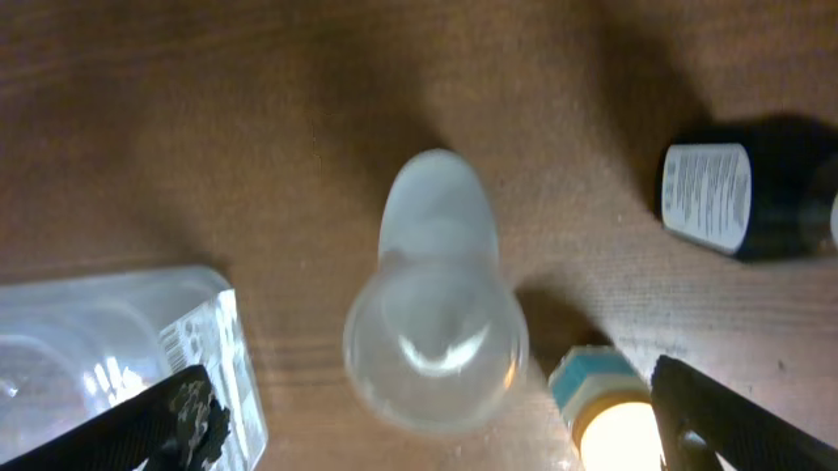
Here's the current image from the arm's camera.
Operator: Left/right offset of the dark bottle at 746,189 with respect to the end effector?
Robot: Right 4.1in.
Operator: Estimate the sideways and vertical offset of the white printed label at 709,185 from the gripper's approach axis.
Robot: Right 4.1in, up 1.0in.
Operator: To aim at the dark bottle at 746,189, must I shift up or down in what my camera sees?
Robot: Up.
